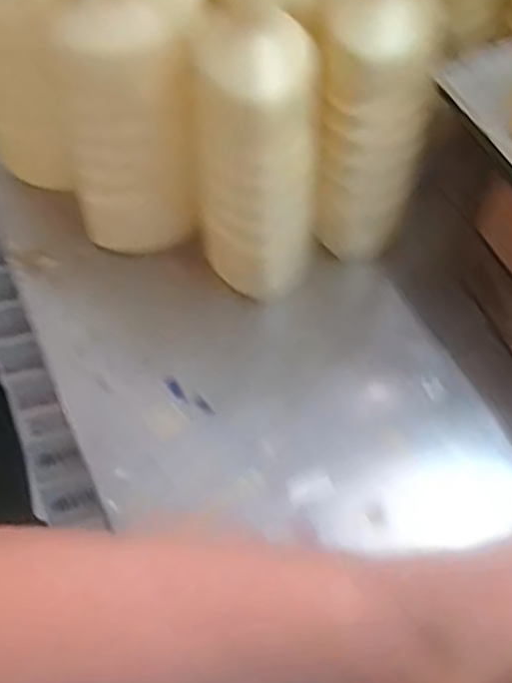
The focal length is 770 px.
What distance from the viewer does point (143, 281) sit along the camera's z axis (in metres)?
0.567

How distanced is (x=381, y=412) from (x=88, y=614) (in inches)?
9.79

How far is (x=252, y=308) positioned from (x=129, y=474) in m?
0.152

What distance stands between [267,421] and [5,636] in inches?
9.08

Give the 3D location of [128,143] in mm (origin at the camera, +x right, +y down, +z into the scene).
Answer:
(-83, -129, 497)

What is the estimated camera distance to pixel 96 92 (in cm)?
47.6

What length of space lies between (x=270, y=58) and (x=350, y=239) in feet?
0.535

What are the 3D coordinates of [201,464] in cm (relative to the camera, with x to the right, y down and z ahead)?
(-3.4, 7.6, 47.9)

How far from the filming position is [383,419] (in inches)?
19.47

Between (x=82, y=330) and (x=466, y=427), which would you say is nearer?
(x=466, y=427)

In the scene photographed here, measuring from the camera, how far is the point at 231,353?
529 mm

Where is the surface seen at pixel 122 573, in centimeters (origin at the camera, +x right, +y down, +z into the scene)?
(-5.4, 9.3, 31.3)

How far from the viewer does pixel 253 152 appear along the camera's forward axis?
1.458 feet

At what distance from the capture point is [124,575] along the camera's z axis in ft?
1.026

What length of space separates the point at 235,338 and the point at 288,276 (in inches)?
2.30

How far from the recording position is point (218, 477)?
474 mm

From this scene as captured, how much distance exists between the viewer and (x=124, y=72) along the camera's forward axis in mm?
462

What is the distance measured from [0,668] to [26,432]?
37.7cm

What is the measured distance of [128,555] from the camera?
0.318 m

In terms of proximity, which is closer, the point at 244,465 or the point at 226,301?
the point at 244,465
